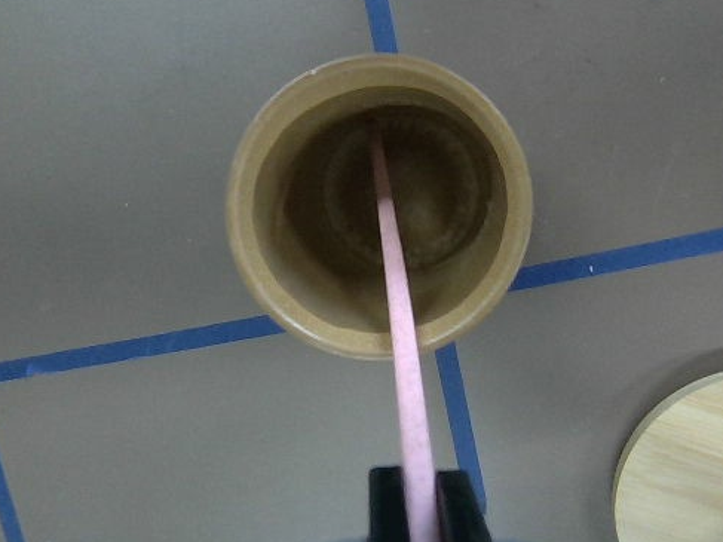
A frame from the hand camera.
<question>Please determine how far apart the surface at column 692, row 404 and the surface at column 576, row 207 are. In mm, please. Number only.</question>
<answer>99</answer>
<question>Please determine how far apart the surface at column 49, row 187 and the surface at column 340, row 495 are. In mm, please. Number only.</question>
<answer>201</answer>
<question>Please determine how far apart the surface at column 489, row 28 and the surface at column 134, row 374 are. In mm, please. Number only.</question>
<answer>230</answer>
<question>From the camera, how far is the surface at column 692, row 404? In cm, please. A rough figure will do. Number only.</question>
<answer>29</answer>
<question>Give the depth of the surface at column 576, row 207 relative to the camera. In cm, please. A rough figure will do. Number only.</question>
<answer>30</answer>
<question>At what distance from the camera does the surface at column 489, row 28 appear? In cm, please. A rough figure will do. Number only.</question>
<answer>29</answer>
